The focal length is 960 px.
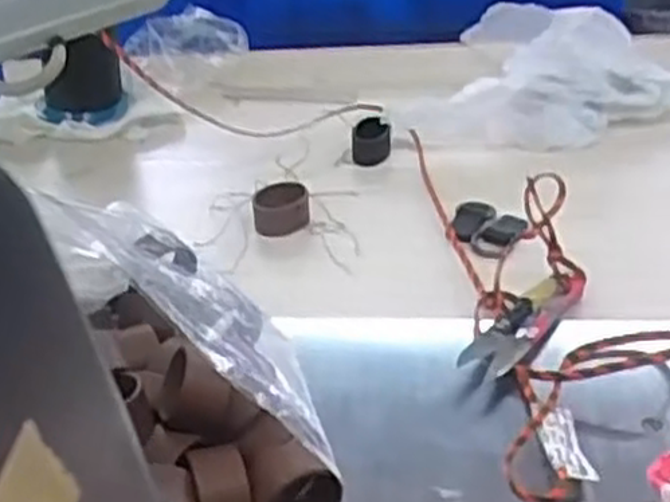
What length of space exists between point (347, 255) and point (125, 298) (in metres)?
0.144

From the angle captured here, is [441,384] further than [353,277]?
No

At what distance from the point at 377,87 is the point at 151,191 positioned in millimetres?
198

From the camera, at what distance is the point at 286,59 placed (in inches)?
28.30

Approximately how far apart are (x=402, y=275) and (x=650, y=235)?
14.2 cm

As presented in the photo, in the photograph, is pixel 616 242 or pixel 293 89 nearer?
pixel 616 242

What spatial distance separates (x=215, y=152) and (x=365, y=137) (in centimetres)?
10.2

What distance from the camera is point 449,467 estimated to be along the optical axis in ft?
1.260

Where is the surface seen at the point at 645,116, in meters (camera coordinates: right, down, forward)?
(0.206, -0.090, 0.650)

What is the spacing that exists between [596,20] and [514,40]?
0.077m

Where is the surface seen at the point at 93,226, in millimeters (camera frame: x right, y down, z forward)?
(-107, -11, 421)

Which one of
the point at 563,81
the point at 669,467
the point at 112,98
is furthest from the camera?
the point at 112,98

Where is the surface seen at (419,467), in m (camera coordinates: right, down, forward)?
(0.033, 0.085, 0.383)

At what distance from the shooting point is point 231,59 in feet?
2.331

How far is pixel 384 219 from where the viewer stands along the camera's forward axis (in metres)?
0.562

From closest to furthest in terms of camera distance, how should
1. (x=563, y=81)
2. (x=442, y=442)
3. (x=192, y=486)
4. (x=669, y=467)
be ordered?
(x=669, y=467) < (x=192, y=486) < (x=442, y=442) < (x=563, y=81)

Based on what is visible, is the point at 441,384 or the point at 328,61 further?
the point at 328,61

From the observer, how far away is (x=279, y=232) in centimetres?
54.3

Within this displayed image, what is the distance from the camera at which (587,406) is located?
1.320 ft

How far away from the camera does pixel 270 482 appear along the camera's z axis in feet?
1.127

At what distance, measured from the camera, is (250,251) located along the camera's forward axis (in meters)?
0.531

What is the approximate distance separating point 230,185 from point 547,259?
219 millimetres

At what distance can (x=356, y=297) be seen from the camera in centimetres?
49.3
